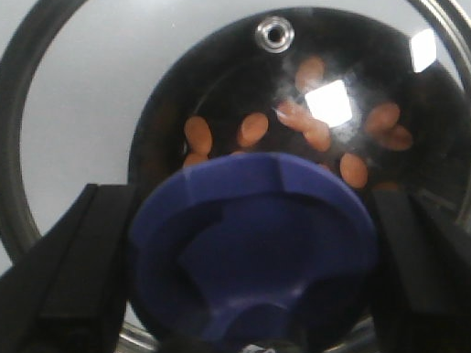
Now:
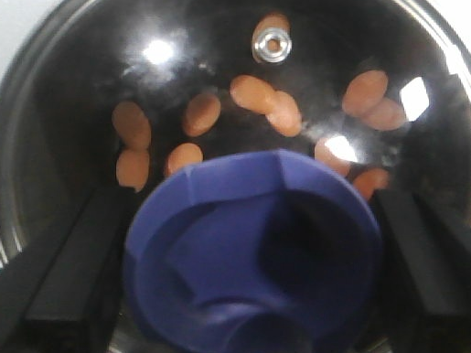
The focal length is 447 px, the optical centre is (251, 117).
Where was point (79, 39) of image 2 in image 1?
[185, 62]
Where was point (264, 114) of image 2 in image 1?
[302, 132]
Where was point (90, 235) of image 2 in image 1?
on the gripper
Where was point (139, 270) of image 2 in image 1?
moved
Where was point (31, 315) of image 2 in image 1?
on the gripper
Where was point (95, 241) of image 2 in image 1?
on the gripper
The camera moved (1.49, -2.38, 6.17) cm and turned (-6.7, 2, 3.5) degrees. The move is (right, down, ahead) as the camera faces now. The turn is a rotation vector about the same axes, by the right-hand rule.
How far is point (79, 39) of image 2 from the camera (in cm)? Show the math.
Match in image 1: (185, 62)
Lens distortion: small
With the camera's turn undone = (185, 62) rotated by (6.7, -2, -3.5) degrees = (162, 12)
Disparity in x = 162 - 79 = 83 px
Pixels from centre = 162 - 251 = -89 px
Depth = (focal length · move right - pixels from centre · move ahead) / disparity = (447 · 1.49 - (-89) · 6.17) / 83 = (666.03 - (-549.13)) / 83 = 1215.16 / 83 = 14.6 cm
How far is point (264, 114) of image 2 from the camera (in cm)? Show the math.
Match in image 1: (302, 132)
Lens distortion: small
With the camera's turn undone = (302, 132) rotated by (6.7, -2, -3.5) degrees = (286, 77)
Disparity in y = 77 - 114 = -37 px
Pixels from centre = 77 - 117 = -40 px
Depth = (focal length · move down - pixels from centre · move ahead) / disparity = (447 · (-2.38) - (-40) · 6.17) / (-37) = (-1063.86 - (-246.8)) / (-37) = -817.06 / (-37) = 22.1 cm
